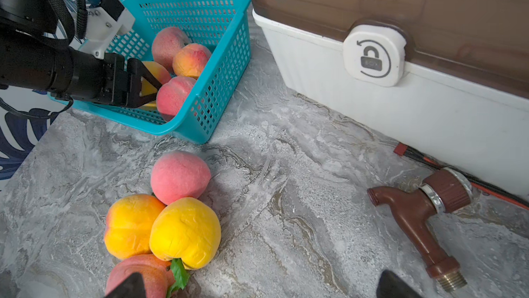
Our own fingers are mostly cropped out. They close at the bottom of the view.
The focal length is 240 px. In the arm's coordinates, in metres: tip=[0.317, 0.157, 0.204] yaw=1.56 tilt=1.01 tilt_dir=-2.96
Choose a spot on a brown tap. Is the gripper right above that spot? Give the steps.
Brown tap: pixel (443, 192)
Where the gripper would land: (316, 293)
Offset right in the image ≈ 0.133 m
Offset up in the image ≈ 0.079 m
Image right, in the arm's axes = (cos(yaw), sin(yaw)) = (cos(1.56), sin(1.56)) = (0.011, 1.000)
Image up, in the arm's axes = (-sin(yaw), cos(yaw)) = (-1.000, 0.011)
Move = offset right * image right + offset up * image up = 0.133 * (0.011, 1.000) + 0.079 * (-1.000, 0.011) = (-0.078, 0.134) m
Target = tip + move = (0.317, 0.157) + (-0.078, 0.134) = (0.239, 0.291) m
Distance to move = sqrt((-0.078)^2 + 0.134^2) = 0.155 m
Lined up (within 0.02 m)? 0.155 >= 0.02, so no
